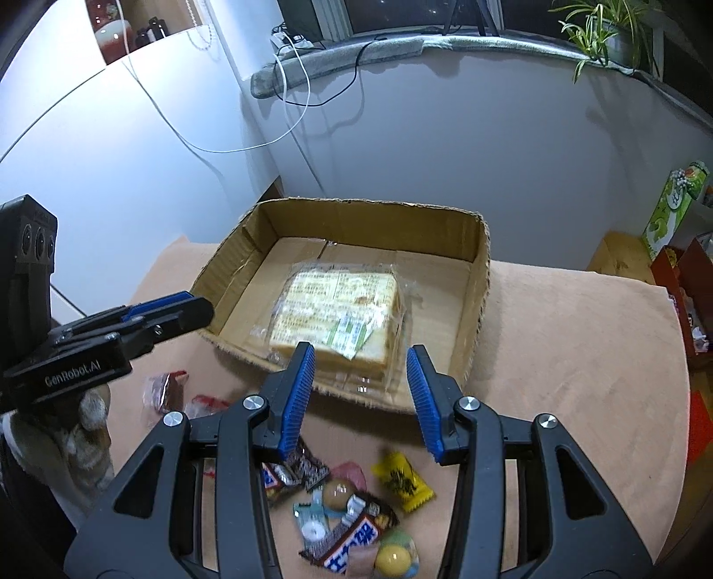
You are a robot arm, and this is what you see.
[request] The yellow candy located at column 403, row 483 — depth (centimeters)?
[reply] 16cm
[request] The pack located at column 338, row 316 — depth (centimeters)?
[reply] 22cm
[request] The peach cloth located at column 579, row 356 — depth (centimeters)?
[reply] 18cm
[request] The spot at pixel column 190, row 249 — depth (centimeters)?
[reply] 41cm
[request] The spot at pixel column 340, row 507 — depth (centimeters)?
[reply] 15cm
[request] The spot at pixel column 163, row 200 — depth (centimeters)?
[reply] 43cm
